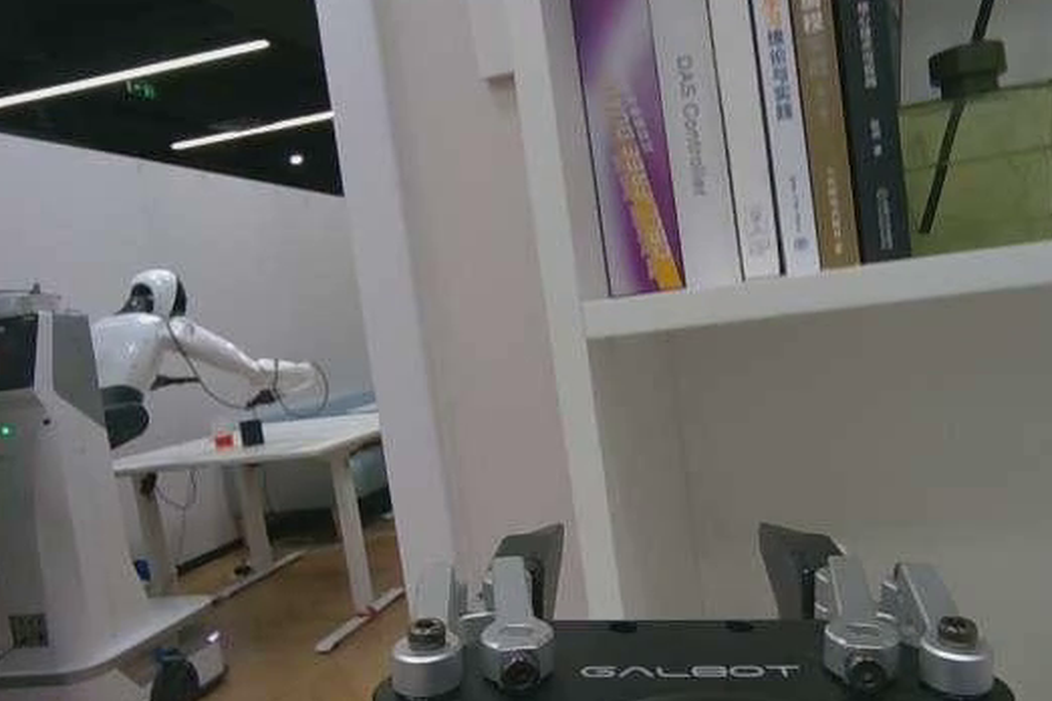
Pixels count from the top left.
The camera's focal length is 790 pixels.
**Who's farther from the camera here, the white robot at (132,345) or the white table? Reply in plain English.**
Probably the white table.

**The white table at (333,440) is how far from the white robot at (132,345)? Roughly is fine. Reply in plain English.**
I get 30in.

